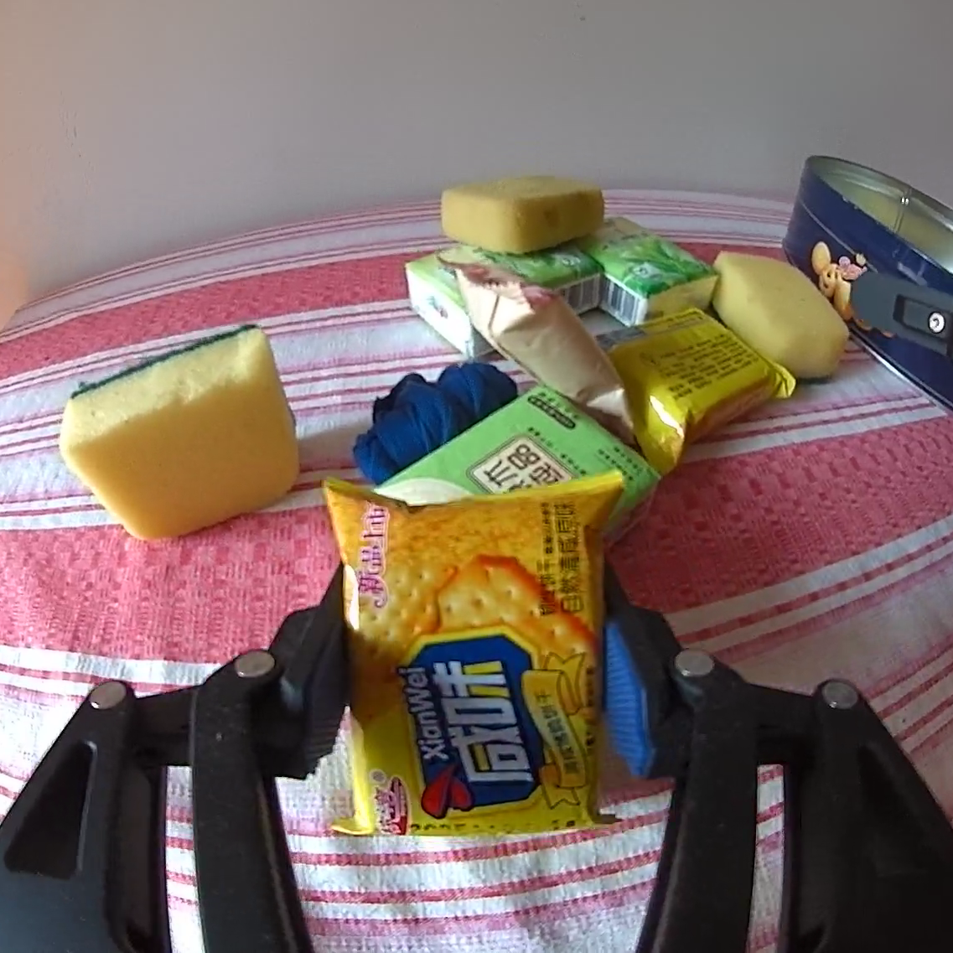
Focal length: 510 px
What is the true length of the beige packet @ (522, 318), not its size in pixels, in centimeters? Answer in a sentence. The physical length of the beige packet @ (522, 318) comes to roughly 6.7 centimeters.
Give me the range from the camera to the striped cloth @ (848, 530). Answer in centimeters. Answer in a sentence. The striped cloth @ (848, 530) is at a depth of 14.4 centimeters.
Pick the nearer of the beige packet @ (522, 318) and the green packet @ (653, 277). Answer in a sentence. Between the beige packet @ (522, 318) and the green packet @ (653, 277), the one closer to the camera is the beige packet.
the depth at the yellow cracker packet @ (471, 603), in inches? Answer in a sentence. The estimated depth of the yellow cracker packet @ (471, 603) from the camera is 3.6 inches.
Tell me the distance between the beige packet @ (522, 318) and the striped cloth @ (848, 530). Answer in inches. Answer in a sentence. Taking depth into account, the beige packet @ (522, 318) and the striped cloth @ (848, 530) are 5.4 inches apart.
